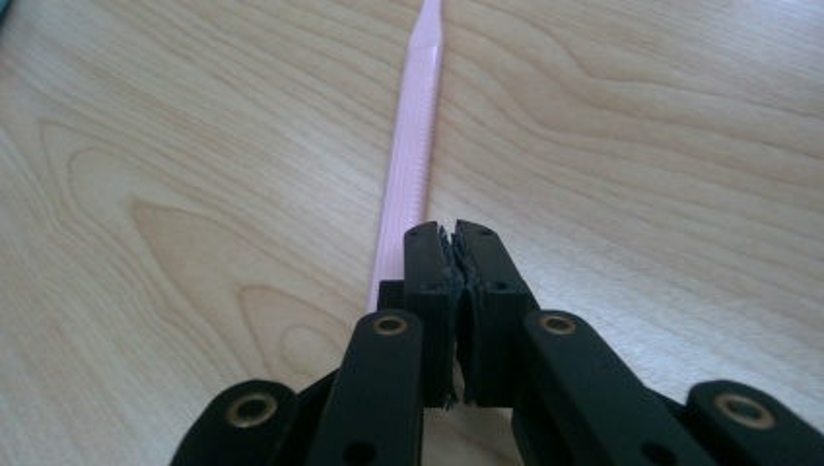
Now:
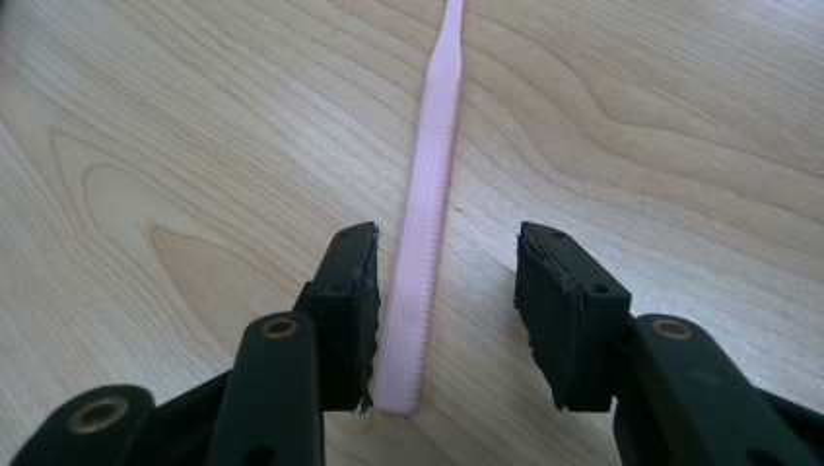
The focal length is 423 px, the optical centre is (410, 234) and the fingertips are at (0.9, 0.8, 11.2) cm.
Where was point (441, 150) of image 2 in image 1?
[423, 112]
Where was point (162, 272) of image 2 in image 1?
[141, 245]
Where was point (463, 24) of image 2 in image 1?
[443, 4]
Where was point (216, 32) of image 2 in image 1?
[208, 26]
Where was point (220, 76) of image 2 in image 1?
[210, 64]
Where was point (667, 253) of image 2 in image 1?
[660, 193]
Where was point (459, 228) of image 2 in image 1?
[446, 183]
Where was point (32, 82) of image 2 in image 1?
[28, 80]
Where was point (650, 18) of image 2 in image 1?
out of view
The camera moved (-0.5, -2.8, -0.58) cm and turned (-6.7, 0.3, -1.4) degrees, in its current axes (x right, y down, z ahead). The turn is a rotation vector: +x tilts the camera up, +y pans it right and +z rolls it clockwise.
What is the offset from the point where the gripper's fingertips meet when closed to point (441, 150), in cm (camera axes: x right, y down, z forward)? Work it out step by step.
In image 1: (423, 112)
Lens distortion: small
Corrected for the turn = (423, 112) rotated by (6.7, -0.3, 1.4) degrees = (425, 57)
Disparity in y = 57 - 150 = -93 px
Pixels from centre = 57 - 234 = -177 px
Depth = (focal length * move down - pixels from centre * move ahead) / disparity = (423 * (-2.8) - (-177) * (-0.58)) / (-93) = (-1184.4 - 102.66) / (-93) = -1287.06 / (-93) = 13.8 cm
Right of the camera = (x - centre x) * depth / focal length = (441 - 410) * 13.8 / 423 = 1.0 cm
Down from the camera = (y - centre y) * depth / focal length = (150 - 234) * 13.8 / 423 = -2.7 cm
Offset = (right, down, depth) - fingertips = (1.0, -2.7, 13.8) - (0.9, 0.8, 11.2) = (0.1, -3.5, 2.6) cm
Between the fingers? no
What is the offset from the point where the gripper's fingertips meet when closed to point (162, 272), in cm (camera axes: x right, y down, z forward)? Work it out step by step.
In image 1: (141, 245)
Lens distortion: small
Corrected for the turn = (141, 245) rotated by (6.7, -0.3, 1.4) degrees = (137, 189)
Disparity in y = 189 - 272 = -83 px
Pixels from centre = 189 - 234 = -45 px
Depth = (focal length * move down - pixels from centre * move ahead) / disparity = (423 * (-2.8) - (-45) * (-0.58)) / (-83) = (-1184.4 - 26.1) / (-83) = -1210.5 / (-83) = 14.6 cm
Right of the camera = (x - centre x) * depth / focal length = (162 - 410) * 14.6 / 423 = -8.6 cm
Down from the camera = (y - centre y) * depth / focal length = (272 - 234) * 14.6 / 423 = 1.3 cm
Offset = (right, down, depth) - fingertips = (-8.6, 1.3, 14.6) - (0.9, 0.8, 11.2) = (-9.5, 0.5, 3.4) cm
Between the fingers? no
